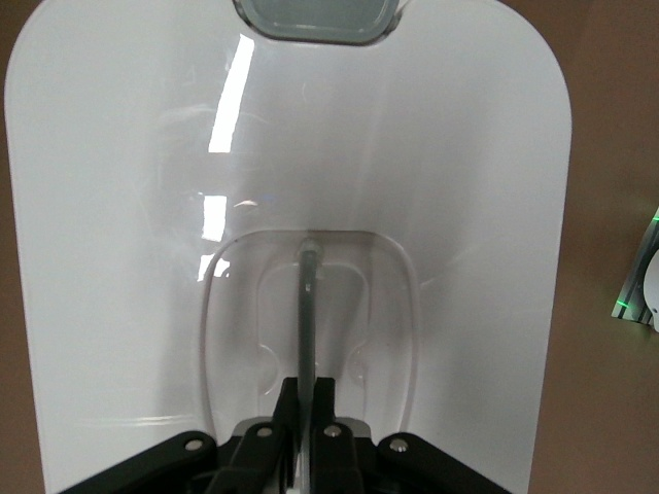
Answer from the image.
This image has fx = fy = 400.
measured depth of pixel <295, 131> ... 18.2 cm.
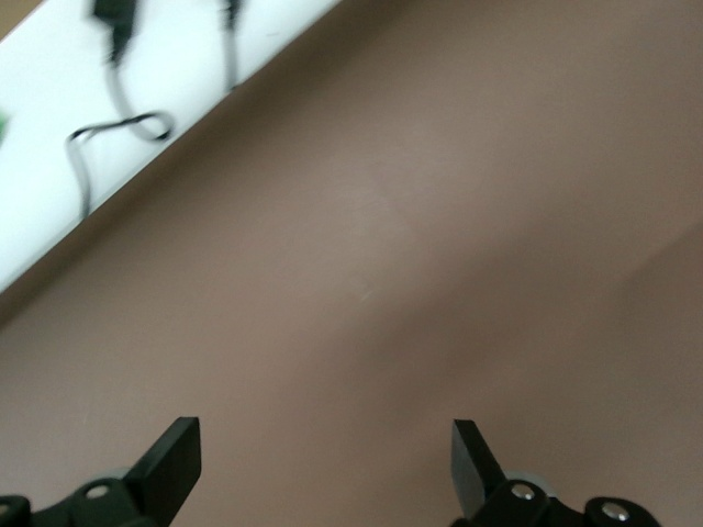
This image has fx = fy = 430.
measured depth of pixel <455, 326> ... 39.2 cm.
